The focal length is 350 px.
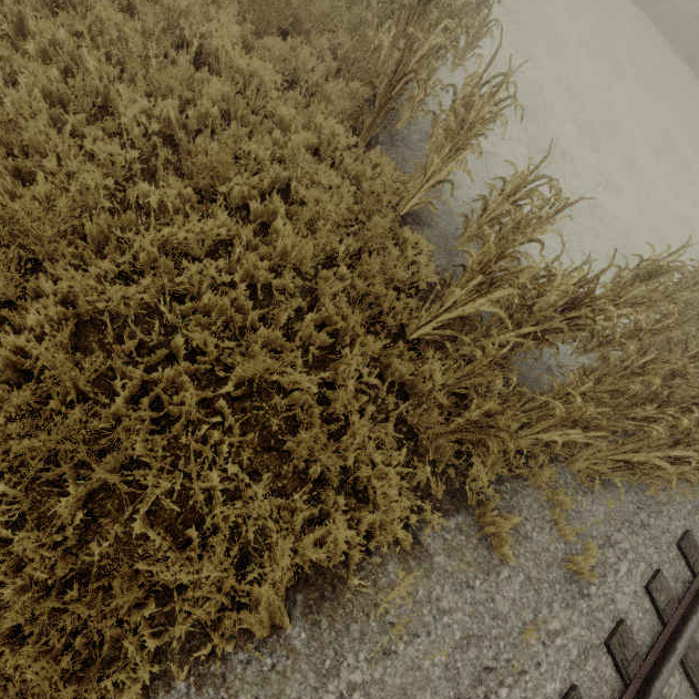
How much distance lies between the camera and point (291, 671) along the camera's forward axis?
2718 millimetres

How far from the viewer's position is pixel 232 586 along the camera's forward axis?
309cm

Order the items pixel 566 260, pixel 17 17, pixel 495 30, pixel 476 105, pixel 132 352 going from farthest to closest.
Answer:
pixel 495 30 > pixel 566 260 > pixel 476 105 > pixel 17 17 > pixel 132 352

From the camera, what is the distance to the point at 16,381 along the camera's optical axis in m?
2.98

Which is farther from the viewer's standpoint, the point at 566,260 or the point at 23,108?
the point at 566,260

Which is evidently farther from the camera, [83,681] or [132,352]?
[132,352]

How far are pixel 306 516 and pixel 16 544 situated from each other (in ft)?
6.88

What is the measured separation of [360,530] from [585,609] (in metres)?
2.67

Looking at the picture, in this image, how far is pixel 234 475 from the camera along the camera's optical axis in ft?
11.1

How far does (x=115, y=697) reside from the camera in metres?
2.48

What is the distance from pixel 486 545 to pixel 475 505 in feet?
1.45

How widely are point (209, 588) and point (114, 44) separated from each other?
244 inches

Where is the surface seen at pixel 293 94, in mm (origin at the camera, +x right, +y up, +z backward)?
(-874, 3943, -5494)

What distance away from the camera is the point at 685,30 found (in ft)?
77.9

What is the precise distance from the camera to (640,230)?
418 inches

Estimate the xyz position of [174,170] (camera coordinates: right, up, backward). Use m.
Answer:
(-2.17, 2.22, -4.40)

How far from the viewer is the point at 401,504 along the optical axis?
3420 mm

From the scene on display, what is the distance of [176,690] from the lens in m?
2.57

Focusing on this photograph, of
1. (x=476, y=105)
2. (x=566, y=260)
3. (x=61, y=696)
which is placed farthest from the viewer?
(x=566, y=260)

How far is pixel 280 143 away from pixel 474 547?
224 inches

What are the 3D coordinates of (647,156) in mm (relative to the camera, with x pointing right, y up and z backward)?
(11689, 7565, -13863)

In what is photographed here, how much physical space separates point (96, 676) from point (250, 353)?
265cm

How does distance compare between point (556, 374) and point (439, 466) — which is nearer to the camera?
point (439, 466)
